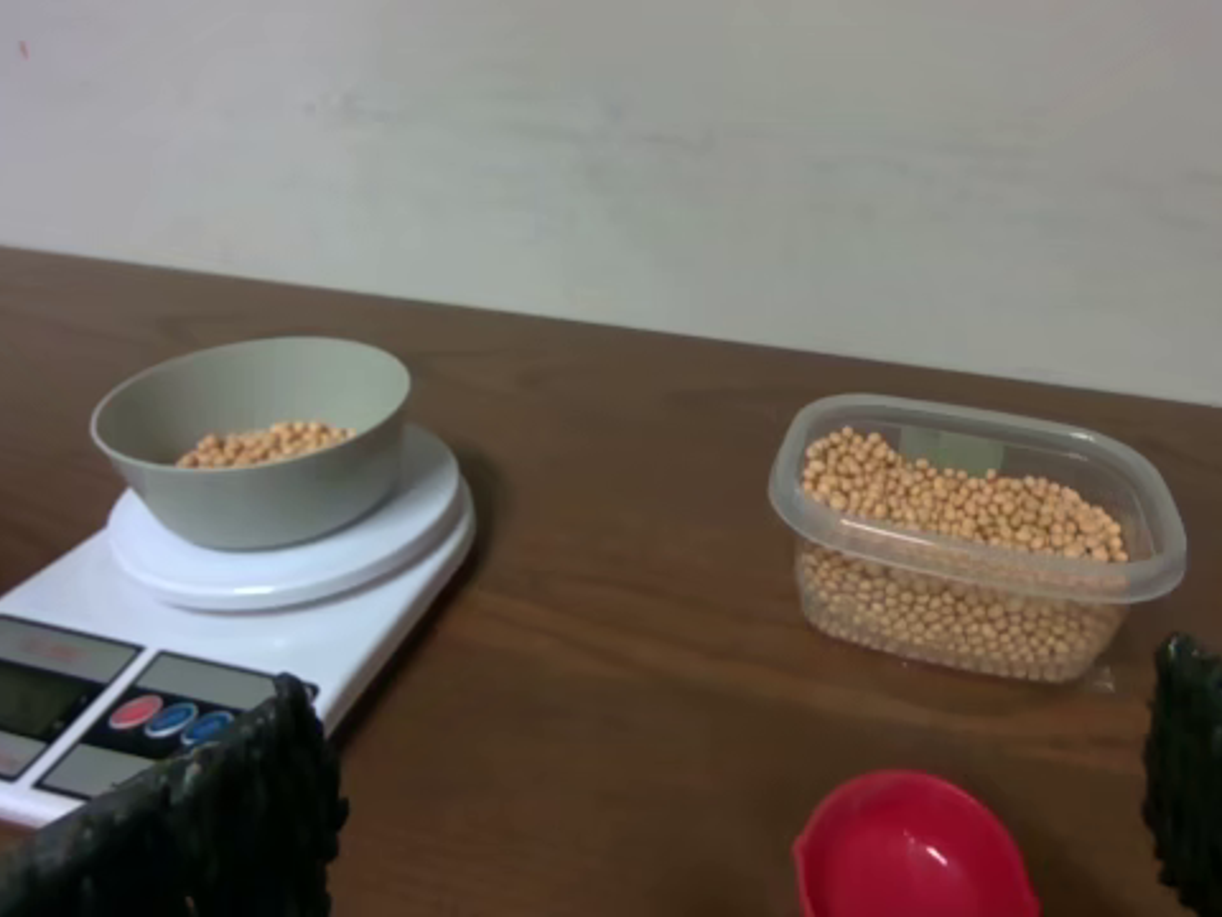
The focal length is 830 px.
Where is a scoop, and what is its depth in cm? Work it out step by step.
Position in the image: (907, 852)
Edges: (795, 844), (1014, 844)
Span in pixels = 1014 - 795 = 219 px
Real span: about 6.3 cm
Depth = focal length * real span / span in pixels = 830 * 6.3 / 219 = 23.9 cm
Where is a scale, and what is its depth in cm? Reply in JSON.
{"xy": [103, 671], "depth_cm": 29.3}
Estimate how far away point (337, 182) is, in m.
0.636
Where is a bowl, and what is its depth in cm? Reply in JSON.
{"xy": [240, 385], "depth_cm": 38.2}
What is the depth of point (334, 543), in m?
0.332
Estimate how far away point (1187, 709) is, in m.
0.083
